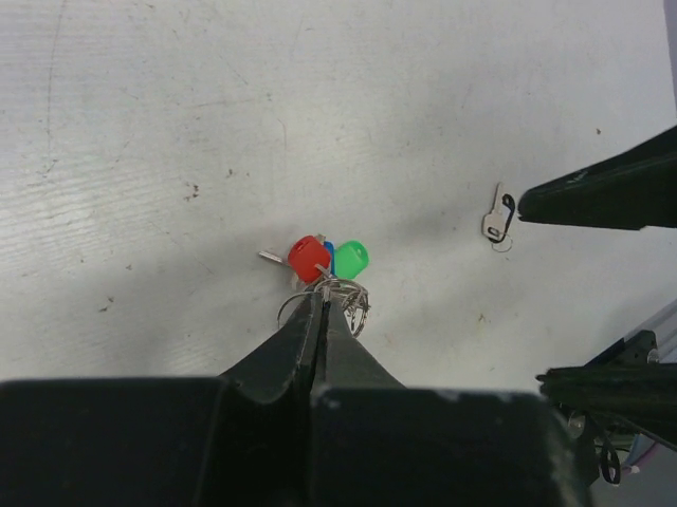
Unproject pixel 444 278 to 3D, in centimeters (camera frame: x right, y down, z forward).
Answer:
(9.0, 1.7, 34.6)

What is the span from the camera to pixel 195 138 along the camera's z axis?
24.8 centimetres

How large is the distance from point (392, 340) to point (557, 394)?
0.18 meters

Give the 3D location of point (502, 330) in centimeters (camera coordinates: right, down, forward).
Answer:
(15.4, 6.6, 38.2)

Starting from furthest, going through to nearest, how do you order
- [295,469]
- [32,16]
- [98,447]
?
1. [32,16]
2. [295,469]
3. [98,447]

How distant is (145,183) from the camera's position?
0.770 ft

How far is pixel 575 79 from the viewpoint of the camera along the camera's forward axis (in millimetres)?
433

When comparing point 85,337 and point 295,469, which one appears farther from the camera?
point 85,337

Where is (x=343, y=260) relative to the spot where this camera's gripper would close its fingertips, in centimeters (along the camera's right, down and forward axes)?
(1.0, -1.6, 12.8)

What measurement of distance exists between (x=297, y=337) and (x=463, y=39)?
13.66 inches

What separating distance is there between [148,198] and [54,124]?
5.8 cm

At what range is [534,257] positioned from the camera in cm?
40.3

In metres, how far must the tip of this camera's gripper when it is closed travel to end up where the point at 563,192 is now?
0.11

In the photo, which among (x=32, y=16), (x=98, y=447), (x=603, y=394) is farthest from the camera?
(x=32, y=16)

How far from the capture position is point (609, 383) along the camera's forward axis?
13.3 centimetres

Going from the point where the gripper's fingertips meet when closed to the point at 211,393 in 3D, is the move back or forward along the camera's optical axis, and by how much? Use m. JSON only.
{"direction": "back", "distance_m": 0.115}

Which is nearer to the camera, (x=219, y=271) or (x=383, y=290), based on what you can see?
(x=219, y=271)

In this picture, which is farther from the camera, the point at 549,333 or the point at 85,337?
the point at 549,333

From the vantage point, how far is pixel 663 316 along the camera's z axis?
531 mm

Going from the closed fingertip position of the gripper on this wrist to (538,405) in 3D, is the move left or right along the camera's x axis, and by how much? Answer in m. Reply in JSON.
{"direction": "right", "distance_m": 0.021}

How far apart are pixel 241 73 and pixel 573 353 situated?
16.48 inches

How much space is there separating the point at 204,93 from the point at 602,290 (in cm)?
45.4

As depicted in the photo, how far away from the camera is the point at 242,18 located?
0.26 m

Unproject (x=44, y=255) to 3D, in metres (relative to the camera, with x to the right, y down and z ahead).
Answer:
(-0.150, -0.002, 0.212)

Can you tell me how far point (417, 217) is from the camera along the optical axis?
0.33m

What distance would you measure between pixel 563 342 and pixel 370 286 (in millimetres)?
250

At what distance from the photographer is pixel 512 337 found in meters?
0.39
